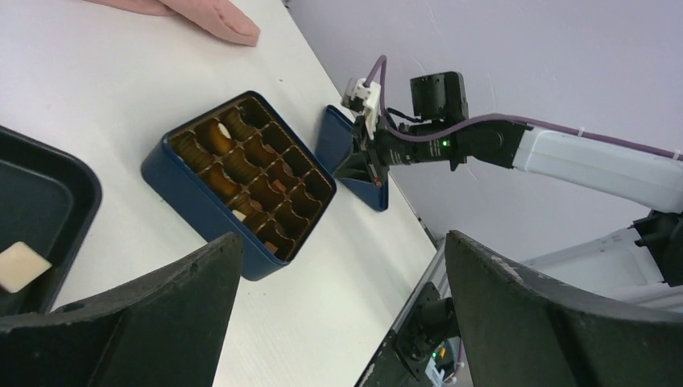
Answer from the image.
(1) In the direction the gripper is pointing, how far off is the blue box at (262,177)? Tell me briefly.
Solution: Something like 20.5 centimeters.
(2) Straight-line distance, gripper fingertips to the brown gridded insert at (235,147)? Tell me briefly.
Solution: 30.0 centimeters from the fingertips.
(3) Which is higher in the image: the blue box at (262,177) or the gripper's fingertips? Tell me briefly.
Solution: In the image, the blue box at (262,177) appears higher than the gripper's fingertips.
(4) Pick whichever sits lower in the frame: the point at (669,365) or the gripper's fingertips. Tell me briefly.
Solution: In the frame, the point at (669,365) appears lower than the gripper's fingertips.
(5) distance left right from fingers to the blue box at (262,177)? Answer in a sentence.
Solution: It's 10.0 centimeters to the left.
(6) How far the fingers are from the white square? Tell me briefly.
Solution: Roughly 24.9 centimeters.
